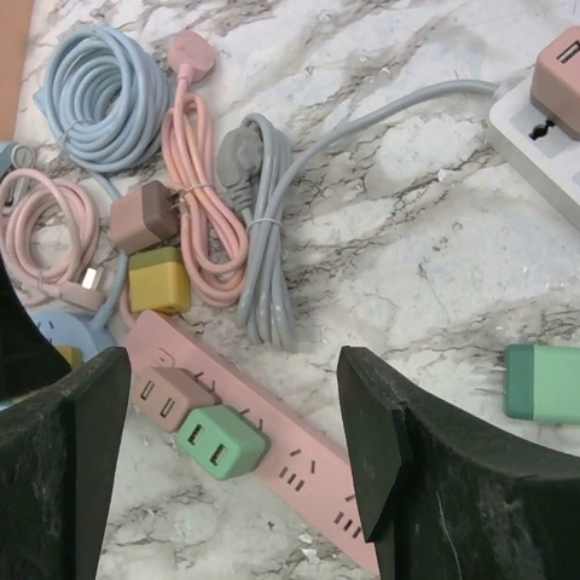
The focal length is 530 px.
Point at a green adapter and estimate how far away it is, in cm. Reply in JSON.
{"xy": [551, 377], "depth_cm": 27.6}
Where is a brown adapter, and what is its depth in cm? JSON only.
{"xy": [143, 212], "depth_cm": 38.2}
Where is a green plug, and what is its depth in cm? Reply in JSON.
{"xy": [221, 440], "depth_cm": 29.2}
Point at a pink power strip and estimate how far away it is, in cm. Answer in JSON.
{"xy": [302, 470], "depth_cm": 31.9}
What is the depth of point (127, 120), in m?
0.41
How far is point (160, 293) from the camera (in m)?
0.38
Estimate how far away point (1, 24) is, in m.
0.50
